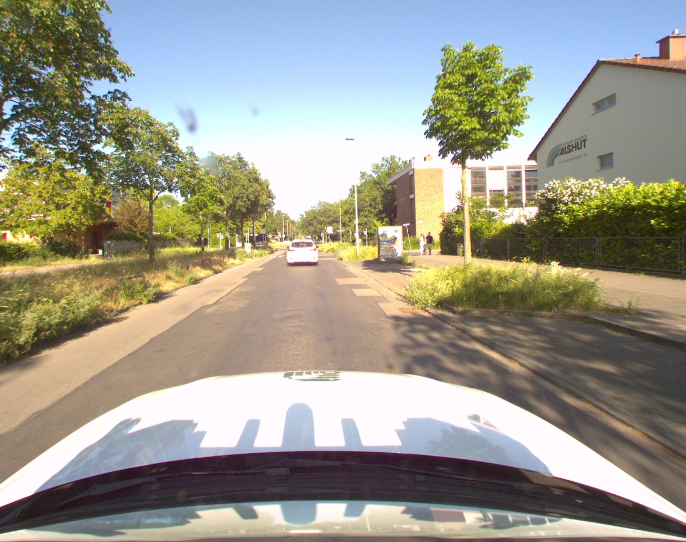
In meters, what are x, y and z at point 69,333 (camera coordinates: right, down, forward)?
(-4.96, 1.12, 5.98)

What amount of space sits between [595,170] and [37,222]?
30774mm

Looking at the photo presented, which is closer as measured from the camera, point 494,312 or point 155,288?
point 494,312

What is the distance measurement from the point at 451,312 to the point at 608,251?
8.02 meters

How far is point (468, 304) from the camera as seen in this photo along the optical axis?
7.35 metres

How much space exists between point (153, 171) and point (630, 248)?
57.6 ft

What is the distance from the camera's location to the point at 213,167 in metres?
30.8

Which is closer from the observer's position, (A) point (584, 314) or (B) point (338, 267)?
(A) point (584, 314)

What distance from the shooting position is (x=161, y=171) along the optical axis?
48.1 feet

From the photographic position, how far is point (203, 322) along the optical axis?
6669mm

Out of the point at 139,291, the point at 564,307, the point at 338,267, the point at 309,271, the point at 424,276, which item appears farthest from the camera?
the point at 338,267

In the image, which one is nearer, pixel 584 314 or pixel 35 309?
pixel 35 309

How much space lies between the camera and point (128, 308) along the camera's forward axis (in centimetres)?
828

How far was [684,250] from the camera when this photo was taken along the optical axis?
9.88 meters

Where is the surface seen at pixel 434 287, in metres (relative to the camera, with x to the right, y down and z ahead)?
(2.10, 0.37, 8.61)

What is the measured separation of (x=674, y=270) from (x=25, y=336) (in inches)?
567

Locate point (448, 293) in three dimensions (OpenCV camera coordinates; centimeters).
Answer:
(222, 45, 795)

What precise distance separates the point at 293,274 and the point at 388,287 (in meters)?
5.09

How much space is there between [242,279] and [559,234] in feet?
40.8

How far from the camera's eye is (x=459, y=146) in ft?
28.2

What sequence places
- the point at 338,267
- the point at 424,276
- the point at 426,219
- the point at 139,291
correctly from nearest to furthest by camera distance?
the point at 139,291 → the point at 424,276 → the point at 338,267 → the point at 426,219

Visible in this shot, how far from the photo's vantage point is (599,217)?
12295 mm

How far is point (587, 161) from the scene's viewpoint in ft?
61.4
